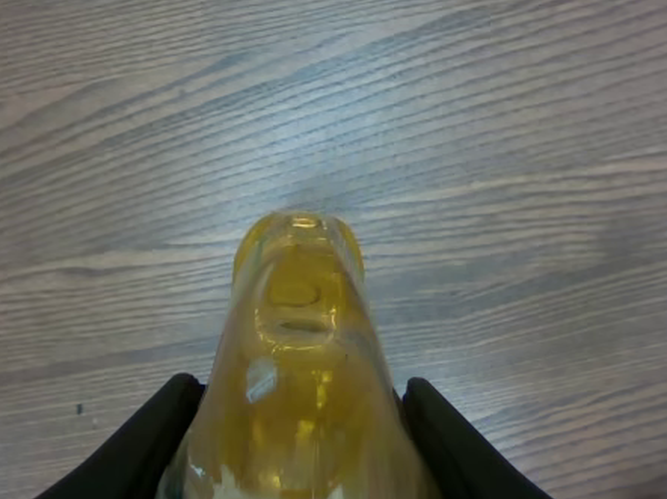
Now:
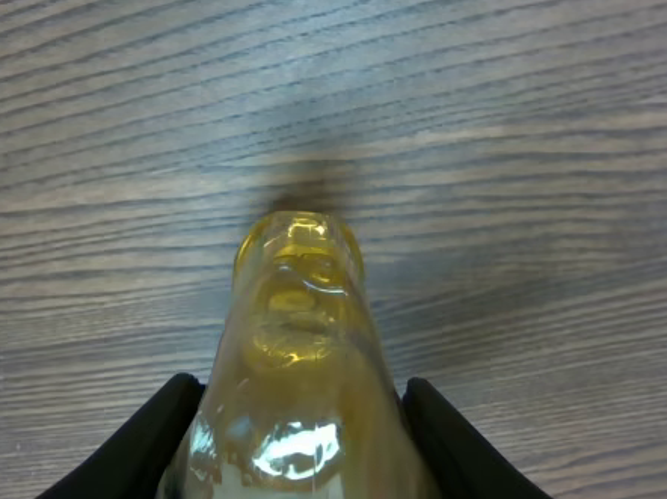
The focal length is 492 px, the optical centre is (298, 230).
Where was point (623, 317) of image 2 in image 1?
[614, 294]
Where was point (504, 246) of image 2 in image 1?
[532, 251]
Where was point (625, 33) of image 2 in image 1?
[590, 119]
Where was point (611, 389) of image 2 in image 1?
[613, 345]
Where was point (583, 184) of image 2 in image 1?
[577, 209]
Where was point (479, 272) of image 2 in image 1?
[517, 268]
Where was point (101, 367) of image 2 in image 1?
hidden
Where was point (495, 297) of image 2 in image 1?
[530, 285]
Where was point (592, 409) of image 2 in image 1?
[602, 360]
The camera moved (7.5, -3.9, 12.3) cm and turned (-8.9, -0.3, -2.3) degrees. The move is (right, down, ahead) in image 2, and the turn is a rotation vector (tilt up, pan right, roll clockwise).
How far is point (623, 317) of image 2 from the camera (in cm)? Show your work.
Same point in image 1: (614, 294)
Lens distortion: small
Corrected for the turn = (614, 294) rotated by (8.9, 0.3, 2.3) degrees = (613, 230)
Shift in y = 230 − 317 = -87 px
Pixels from centre = 230 − 230 = 0 px
Depth = (focal length × move down − pixels from centre × move ahead) ÷ shift = (492 × (-3.9) − 0 × 12.3) ÷ (-87) = (-1918.8 − 0) ÷ (-87) = -1918.8 ÷ (-87) = 22.1 cm
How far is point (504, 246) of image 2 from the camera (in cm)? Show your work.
Same point in image 1: (532, 251)
Lens distortion: small
Corrected for the turn = (532, 251) rotated by (8.9, 0.3, 2.3) degrees = (537, 184)
Shift in y = 184 − 246 = -62 px
Pixels from centre = 184 − 230 = -46 px
Depth = (focal length × move down − pixels from centre × move ahead) ÷ shift = (492 × (-3.9) − (-46) × 12.3) ÷ (-62) = (-1918.8 − (-565.8)) ÷ (-62) = -1353 ÷ (-62) = 21.8 cm
